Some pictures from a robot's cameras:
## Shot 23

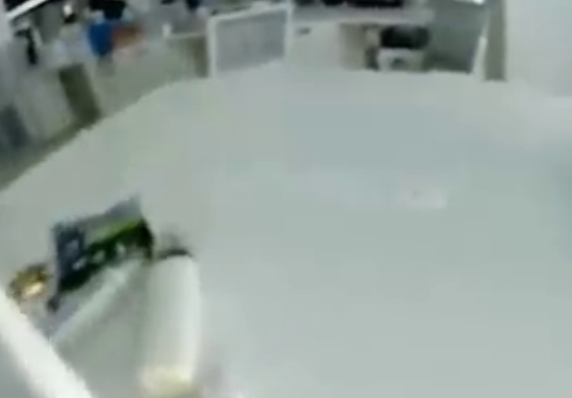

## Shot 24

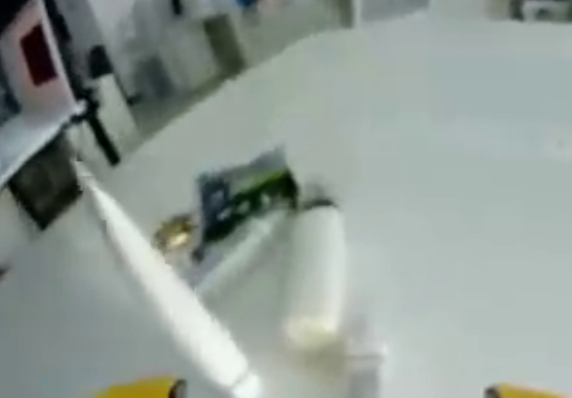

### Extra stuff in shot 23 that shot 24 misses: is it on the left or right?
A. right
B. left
A. right

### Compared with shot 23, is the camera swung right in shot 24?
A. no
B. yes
A. no

